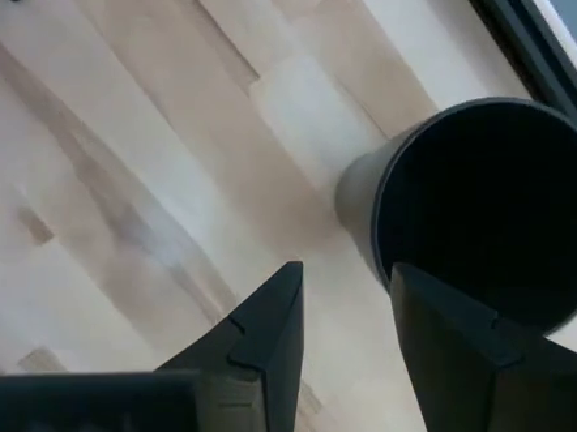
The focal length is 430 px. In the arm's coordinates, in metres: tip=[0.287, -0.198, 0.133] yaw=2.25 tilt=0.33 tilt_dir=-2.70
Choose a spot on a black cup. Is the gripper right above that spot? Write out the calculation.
Black cup: at (491, 222)
Going straight down, the gripper lands at: (316, 229)
Offset right in the image ≈ 0.077 m
Offset up in the image ≈ 0.007 m
Image right, in the arm's axes = (cos(yaw), sin(yaw)) = (cos(2.25), sin(2.25)) = (-0.628, 0.778)
Image up, in the arm's axes = (-sin(yaw), cos(yaw)) = (-0.778, -0.628)
Move = offset right · image right + offset up · image up = 0.077 · (-0.628, 0.778) + 0.007 · (-0.778, -0.628) = (-0.054, 0.056) m
New position = tip + move = (0.287, -0.198) + (-0.054, 0.056) = (0.233, -0.142) m
Distance to move = √((-0.054)² + 0.056²) = 0.078 m
Lined up (within 0.02 m)? 0.078 ≥ 0.02, so no
